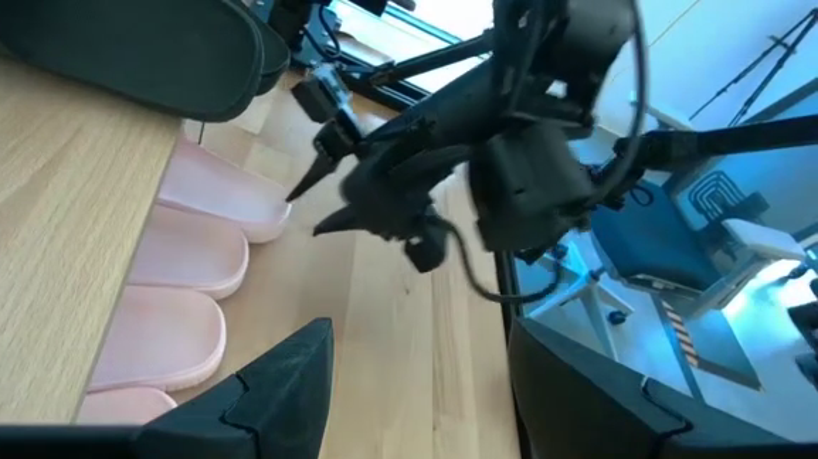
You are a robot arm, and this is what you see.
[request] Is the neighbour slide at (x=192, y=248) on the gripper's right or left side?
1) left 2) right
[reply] 1
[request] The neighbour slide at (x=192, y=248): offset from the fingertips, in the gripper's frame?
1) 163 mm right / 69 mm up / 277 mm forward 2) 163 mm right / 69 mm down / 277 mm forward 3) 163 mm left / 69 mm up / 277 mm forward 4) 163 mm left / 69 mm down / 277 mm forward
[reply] 4
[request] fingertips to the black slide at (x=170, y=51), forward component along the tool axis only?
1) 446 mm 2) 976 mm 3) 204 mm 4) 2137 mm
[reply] 3
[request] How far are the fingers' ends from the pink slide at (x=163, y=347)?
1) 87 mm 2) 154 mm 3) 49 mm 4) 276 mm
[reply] 4
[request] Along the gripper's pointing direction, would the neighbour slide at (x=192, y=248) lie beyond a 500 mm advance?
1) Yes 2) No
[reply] 2
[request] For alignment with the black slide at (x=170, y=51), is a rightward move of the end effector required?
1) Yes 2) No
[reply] 2
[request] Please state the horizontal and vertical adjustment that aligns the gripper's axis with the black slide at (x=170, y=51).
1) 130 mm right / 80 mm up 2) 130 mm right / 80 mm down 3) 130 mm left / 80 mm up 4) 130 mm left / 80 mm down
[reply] 3
